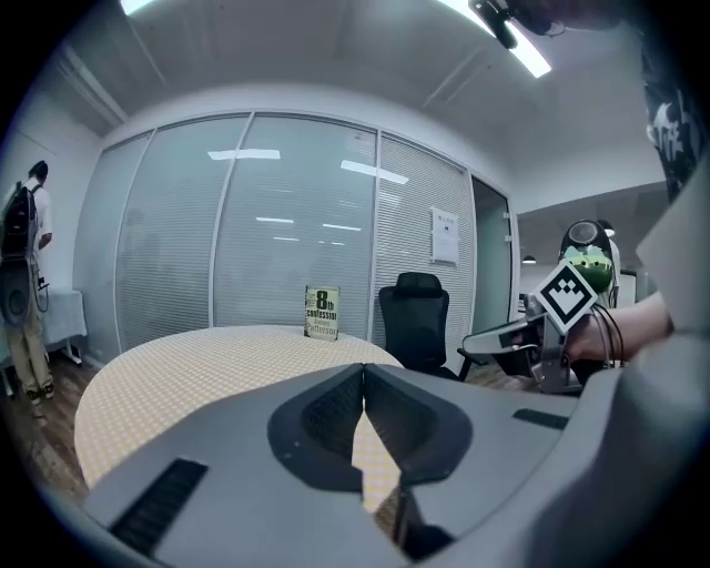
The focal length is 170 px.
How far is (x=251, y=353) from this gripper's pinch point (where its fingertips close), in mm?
613

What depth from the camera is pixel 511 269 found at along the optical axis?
1751 millimetres

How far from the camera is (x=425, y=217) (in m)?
1.309

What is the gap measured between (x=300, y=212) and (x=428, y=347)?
1.265m

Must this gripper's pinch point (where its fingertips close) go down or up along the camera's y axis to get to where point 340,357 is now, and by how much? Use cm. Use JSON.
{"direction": "down", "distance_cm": 21.7}

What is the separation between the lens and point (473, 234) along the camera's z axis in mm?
1463

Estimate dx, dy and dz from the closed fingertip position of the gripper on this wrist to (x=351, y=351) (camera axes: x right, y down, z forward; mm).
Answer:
(-35, 216, 536)

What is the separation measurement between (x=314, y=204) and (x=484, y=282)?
2265 mm

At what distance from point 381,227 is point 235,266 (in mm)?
1031

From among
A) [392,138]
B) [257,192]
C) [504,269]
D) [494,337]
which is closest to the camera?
[494,337]

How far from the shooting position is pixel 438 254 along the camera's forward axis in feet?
4.417

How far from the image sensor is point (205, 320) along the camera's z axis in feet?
2.838

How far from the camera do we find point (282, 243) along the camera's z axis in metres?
1.009

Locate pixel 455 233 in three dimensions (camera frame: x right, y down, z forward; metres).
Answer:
(0.906, -0.471, 1.397)

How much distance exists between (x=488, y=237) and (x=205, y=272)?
303.3cm

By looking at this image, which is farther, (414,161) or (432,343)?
(414,161)

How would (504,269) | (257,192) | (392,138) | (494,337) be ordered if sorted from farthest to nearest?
(504,269) → (392,138) → (257,192) → (494,337)

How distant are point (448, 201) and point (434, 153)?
52.5 centimetres

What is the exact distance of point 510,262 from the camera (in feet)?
5.785

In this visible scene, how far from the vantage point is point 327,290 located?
29.82 inches

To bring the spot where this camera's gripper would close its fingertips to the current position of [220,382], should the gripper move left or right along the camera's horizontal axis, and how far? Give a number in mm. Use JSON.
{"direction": "left", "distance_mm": 368}

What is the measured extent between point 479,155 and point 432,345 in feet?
7.776

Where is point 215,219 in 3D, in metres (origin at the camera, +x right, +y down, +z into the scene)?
(-0.931, -0.428, 0.865)

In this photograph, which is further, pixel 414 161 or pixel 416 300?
pixel 414 161

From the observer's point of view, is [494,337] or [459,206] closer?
[494,337]

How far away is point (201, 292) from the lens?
0.856 metres

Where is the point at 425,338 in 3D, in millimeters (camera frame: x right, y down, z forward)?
(464, 377, 1075)
